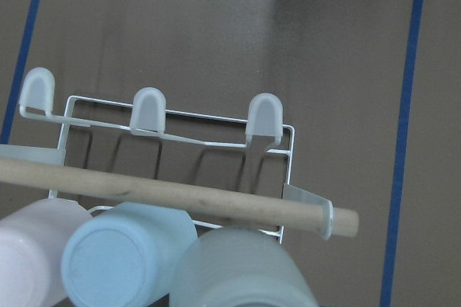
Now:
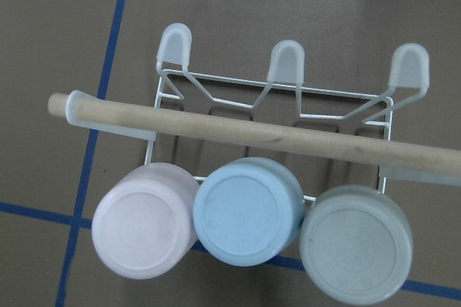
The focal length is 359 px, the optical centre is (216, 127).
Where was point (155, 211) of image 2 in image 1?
[11, 261]
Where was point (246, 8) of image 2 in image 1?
[158, 33]
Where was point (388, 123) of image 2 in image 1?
[289, 152]
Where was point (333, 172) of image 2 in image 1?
hidden
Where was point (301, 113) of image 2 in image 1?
[208, 140]
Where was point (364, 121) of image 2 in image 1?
[266, 149]
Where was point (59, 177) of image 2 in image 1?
out of view
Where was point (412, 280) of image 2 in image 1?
hidden
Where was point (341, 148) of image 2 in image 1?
[187, 202]
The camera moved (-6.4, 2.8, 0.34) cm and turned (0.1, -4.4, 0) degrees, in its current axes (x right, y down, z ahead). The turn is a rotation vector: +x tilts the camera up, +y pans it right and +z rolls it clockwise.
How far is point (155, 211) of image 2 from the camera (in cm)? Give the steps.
Same point in image 1: (11, 261)
Lens distortion: small
Without the rotation = (11, 261) rotated by (-0.1, 4.4, 0) degrees = (46, 256)
Shift in x = 46 - 155 = -109 px
Pixels from centre = 46 - 216 = -170 px
Depth = (focal length · move right - pixels from centre · move ahead) / shift = (359 · (-6.4) - (-170) · 0.34) / (-109) = (-2297.6 - (-57.8)) / (-109) = -2239.8 / (-109) = 20.5 cm
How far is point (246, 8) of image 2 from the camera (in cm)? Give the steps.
Same point in image 1: (158, 33)
Lens distortion: small
Without the rotation = (158, 33) rotated by (-0.1, 4.4, 0) degrees = (186, 35)
Shift in x = 186 - 246 = -60 px
Pixels from centre = 186 - 216 = -30 px
Depth = (focal length · move right - pixels from centre · move ahead) / shift = (359 · (-6.4) - (-30) · 0.34) / (-60) = (-2297.6 - (-10.2)) / (-60) = -2287.4 / (-60) = 38.1 cm
